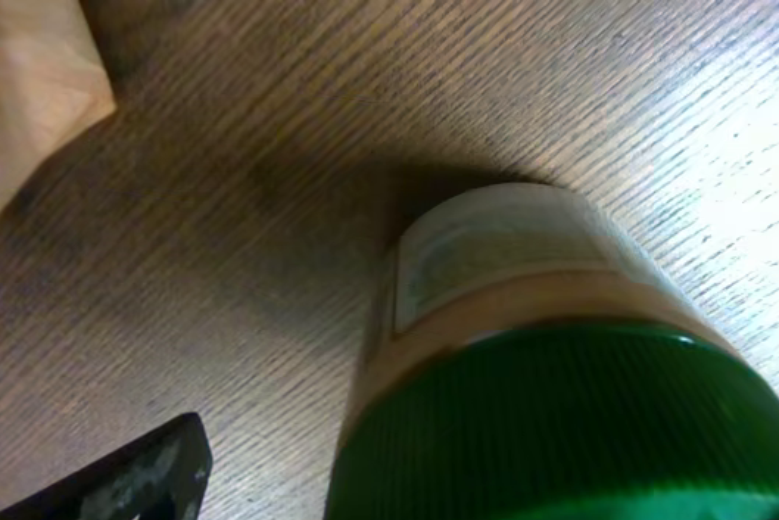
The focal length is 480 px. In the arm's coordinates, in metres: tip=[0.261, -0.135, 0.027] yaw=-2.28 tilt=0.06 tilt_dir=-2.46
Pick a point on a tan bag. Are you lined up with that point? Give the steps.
Tan bag: at (55, 100)
Going straight down, the gripper lands at: (453, 331)
Error right in the picture ~ -0.076 m
Error up in the picture ~ 0.061 m
Picture right, in the arm's axes = (cos(yaw), sin(yaw)) = (cos(-2.28), sin(-2.28)) = (-0.651, -0.759)
Picture up, in the arm's axes = (-sin(yaw), cos(yaw)) = (0.759, -0.651)
Move = error right * picture right + error up * picture up = -0.076 * (-0.651, -0.759) + 0.061 * (0.759, -0.651) = (0.096, 0.018) m
Goal = tip + move = (0.261, -0.135) + (0.096, 0.018) = (0.357, -0.117) m
Distance to move = sqrt(0.096**2 + 0.018**2) = 0.098 m
Lined up (within 0.02 m)? 0.098 >= 0.02, so no
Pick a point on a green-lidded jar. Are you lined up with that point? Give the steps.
Green-lidded jar: at (585, 417)
Going straight down, the gripper lands at: (453, 331)
Error right in the picture ~ 0.009 m
Error up in the picture ~ 0.040 m, after correcting for the viewing angle (in raw pixels, the point is below the landing spot)
Picture right, in the arm's axes = (cos(yaw), sin(yaw)) = (cos(-2.28), sin(-2.28)) = (-0.651, -0.759)
Picture up, in the arm's axes = (-sin(yaw), cos(yaw)) = (0.759, -0.651)
Move = error right * picture right + error up * picture up = 0.009 * (-0.651, -0.759) + 0.040 * (0.759, -0.651) = (0.025, -0.033) m
Goal = tip + move = (0.261, -0.135) + (0.025, -0.033) = (0.286, -0.168) m
Distance to move = sqrt(0.025**2 + (-0.033)**2) = 0.041 m
Lined up (within 0.02 m)? 0.041 >= 0.02, so no
